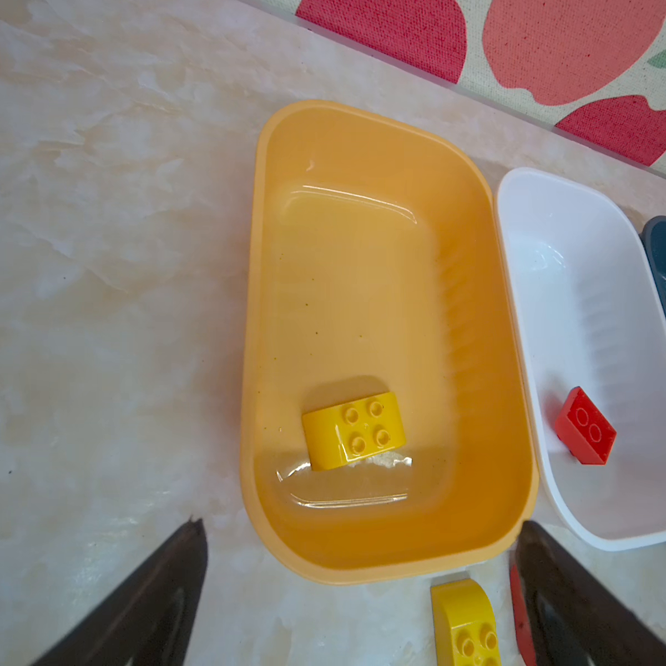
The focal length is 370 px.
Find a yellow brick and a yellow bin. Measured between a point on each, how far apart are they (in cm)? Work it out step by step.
Yellow brick: pixel (354, 429), depth: about 22.1 cm
Yellow bin: pixel (256, 322), depth: about 17.3 cm
Difference across the image: about 7.4 cm
Depth difference = 22.1 - 17.3 = 4.8 cm
Straight-line distance = sqrt(difference across the image^2 + depth difference^2) = sqrt(7.4^2 + 4.8^2) = 8.8 cm
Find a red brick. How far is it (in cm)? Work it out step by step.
Pixel: (584, 427)
Opposite edges: (563, 404), (608, 460)
Size in the image = sqrt((608 - 563)^2 + (460 - 404)^2) = 72 px
True size: about 5.4 cm
Depth = focal length * true size / size in the image = 370 * 5.4 / 72 = 27.8 cm
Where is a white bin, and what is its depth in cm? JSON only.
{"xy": [516, 300], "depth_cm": 23.5}
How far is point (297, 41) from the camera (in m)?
0.328
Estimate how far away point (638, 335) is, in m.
0.310
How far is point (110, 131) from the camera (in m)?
0.242
